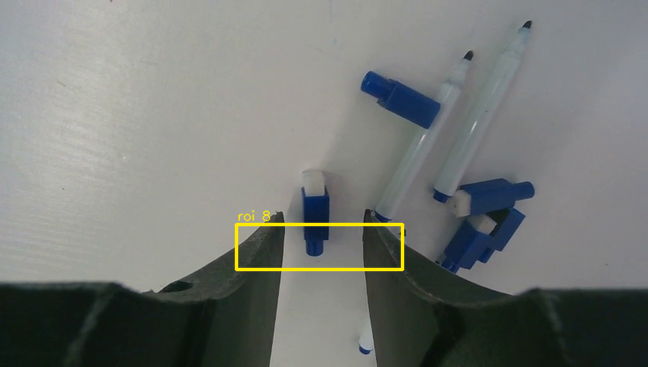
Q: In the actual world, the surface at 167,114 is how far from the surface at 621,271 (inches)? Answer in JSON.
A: {"estimate_in": 11.0}
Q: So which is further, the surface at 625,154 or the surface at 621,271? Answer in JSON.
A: {"estimate": "surface at 621,271"}
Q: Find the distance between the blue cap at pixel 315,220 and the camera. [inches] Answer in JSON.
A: {"estimate_in": 6.0}
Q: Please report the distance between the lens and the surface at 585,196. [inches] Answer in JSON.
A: {"estimate_in": 7.2}
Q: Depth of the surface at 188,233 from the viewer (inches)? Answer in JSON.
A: {"estimate_in": 6.3}
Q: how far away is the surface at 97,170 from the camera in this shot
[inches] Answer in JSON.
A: {"estimate_in": 5.6}
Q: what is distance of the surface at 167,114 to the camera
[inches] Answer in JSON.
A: {"estimate_in": 5.4}
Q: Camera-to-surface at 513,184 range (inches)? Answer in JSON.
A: {"estimate_in": 6.6}
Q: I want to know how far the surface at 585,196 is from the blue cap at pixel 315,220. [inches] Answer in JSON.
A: {"estimate_in": 6.0}
